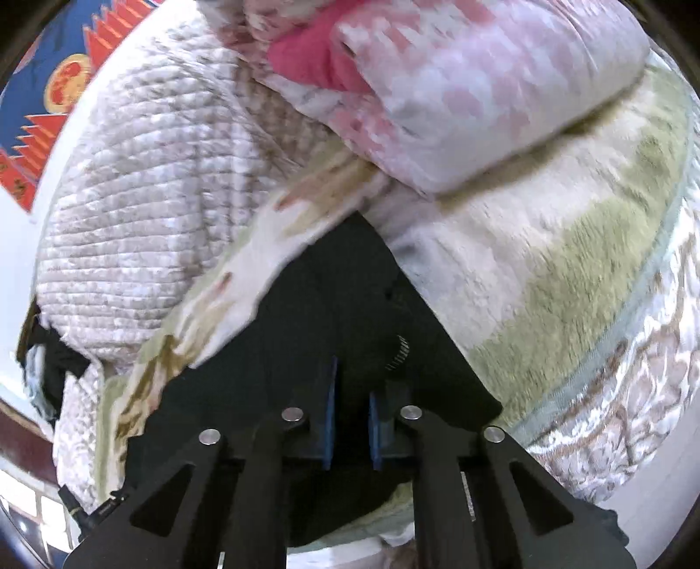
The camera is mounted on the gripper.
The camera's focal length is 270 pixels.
distance from camera to the folded comforter at (x=460, y=88): 9.7 centimeters.
distance camera to point (x=176, y=327): 44.8 centimeters.
viewer distance to point (x=355, y=177): 30.7 centimeters.
